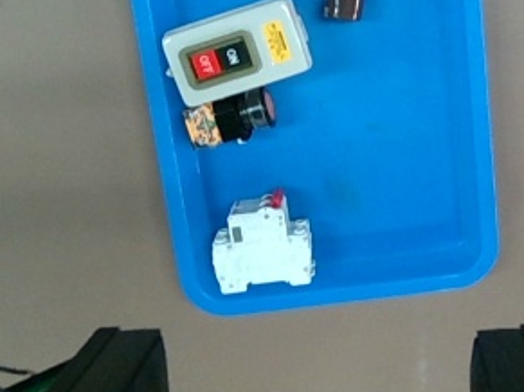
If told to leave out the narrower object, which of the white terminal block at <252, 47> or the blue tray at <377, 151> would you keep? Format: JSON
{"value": "the blue tray"}
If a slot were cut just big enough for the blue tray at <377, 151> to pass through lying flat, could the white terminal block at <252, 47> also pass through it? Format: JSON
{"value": "yes"}
